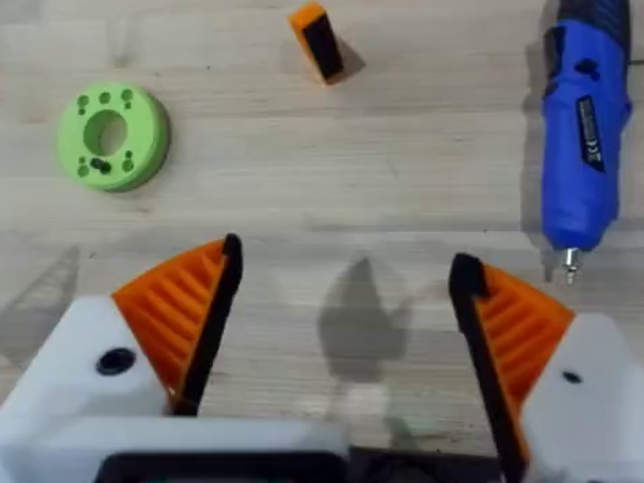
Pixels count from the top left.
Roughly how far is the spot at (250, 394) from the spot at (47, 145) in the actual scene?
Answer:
They're about 10.7 in apart.
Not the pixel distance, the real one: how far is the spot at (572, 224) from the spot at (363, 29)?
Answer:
About 8.4 in apart.
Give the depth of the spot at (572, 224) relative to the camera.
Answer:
12.0 in, roughly.
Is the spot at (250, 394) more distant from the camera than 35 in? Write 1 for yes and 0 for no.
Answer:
0
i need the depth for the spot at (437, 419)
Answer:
The depth is 13.7 in.
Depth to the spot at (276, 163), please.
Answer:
About 15.3 in.
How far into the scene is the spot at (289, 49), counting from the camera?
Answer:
Roughly 15.5 in from the viewpoint.
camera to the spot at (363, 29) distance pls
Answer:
About 15.1 in from the camera.
